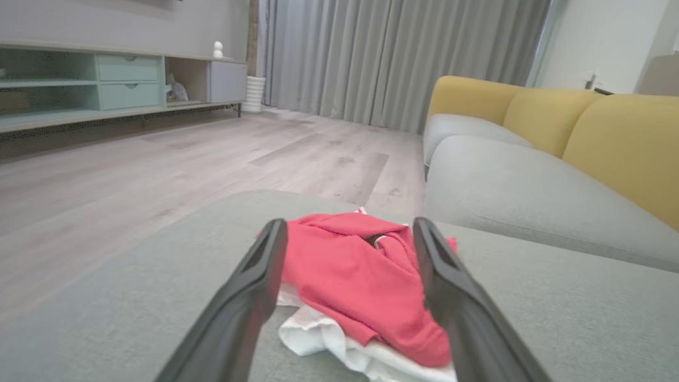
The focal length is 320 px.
Tell me how far into the scene the spot at pixel [386, 88] sits, measured from the camera. I need it in meters. Answer in a sentence. The camera sees the spot at pixel [386, 88] at a depth of 3.57 m.
camera to the garment at [354, 273] distance pls
I need it in meters. Tell me briefly. The garment at [354, 273] is at a depth of 0.26 m.
Quick one: the spot at pixel [654, 39] or the spot at pixel [233, 0], which is farther out from the camera? Answer in a sentence. Of the pair the spot at pixel [233, 0] and the spot at pixel [654, 39], the one farther out is the spot at pixel [233, 0].
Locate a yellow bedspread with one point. I don't see any yellow bedspread in this image.
